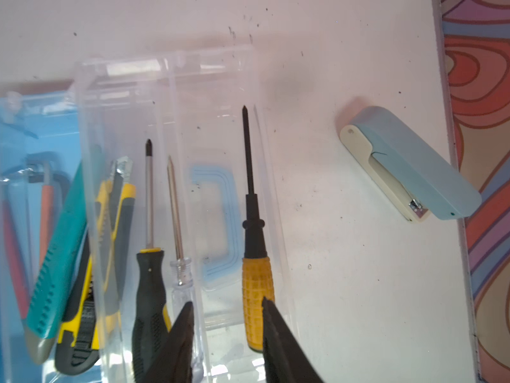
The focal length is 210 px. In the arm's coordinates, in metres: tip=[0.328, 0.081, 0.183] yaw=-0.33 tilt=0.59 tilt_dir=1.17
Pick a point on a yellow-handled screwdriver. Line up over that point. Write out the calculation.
Yellow-handled screwdriver: at (257, 281)
Going straight down, the gripper lands at: (216, 252)
Error right in the picture ≈ 0.024 m
Error up in the picture ≈ 0.001 m
Picture right, in the arm's axes = (cos(yaw), sin(yaw)) = (cos(-0.33), sin(-0.33)) = (0.946, -0.324)
Picture up, in the arm's axes = (-sin(yaw), cos(yaw)) = (0.324, 0.946)
Move = error right × picture right + error up × picture up = 0.024 × (0.946, -0.324) + 0.001 × (0.324, 0.946) = (0.023, -0.007) m
New position = tip + move = (0.328, 0.081) + (0.023, -0.007) = (0.351, 0.074) m
Length of the move = √(0.023² + (-0.007)²) = 0.024 m
Lined up to begin with (within 0.02 m)? 0.024 ≥ 0.02, so no
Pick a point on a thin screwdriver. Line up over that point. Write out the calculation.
Thin screwdriver: at (151, 325)
Going straight down, the gripper lands at: (216, 252)
Error right in the picture ≈ -0.043 m
Error up in the picture ≈ -0.023 m
Picture right, in the arm's axes = (cos(yaw), sin(yaw)) = (cos(-0.33), sin(-0.33)) = (0.946, -0.324)
Picture up, in the arm's axes = (-sin(yaw), cos(yaw)) = (0.324, 0.946)
Move = error right × picture right + error up × picture up = -0.043 × (0.946, -0.324) + (-0.023) × (0.324, 0.946) = (-0.048, -0.008) m
New position = tip + move = (0.328, 0.081) + (-0.048, -0.008) = (0.280, 0.073) m
Length of the move = √((-0.048)² + (-0.008)²) = 0.049 m
Lined up to begin with (within 0.02 m)? 0.049 ≥ 0.02, so no
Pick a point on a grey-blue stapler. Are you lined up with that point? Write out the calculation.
Grey-blue stapler: at (423, 185)
Going straight down, the gripper lands at: (216, 252)
Error right in the picture ≈ 0.226 m
Error up in the picture ≈ 0.072 m
Picture right, in the arm's axes = (cos(yaw), sin(yaw)) = (cos(-0.33), sin(-0.33)) = (0.946, -0.324)
Picture up, in the arm's axes = (-sin(yaw), cos(yaw)) = (0.324, 0.946)
Move = error right × picture right + error up × picture up = 0.226 × (0.946, -0.324) + 0.072 × (0.324, 0.946) = (0.237, -0.005) m
New position = tip + move = (0.328, 0.081) + (0.237, -0.005) = (0.565, 0.076) m
Length of the move = √(0.237² + (-0.005)²) = 0.237 m
Lined up (within 0.02 m)? 0.237 ≥ 0.02, so no
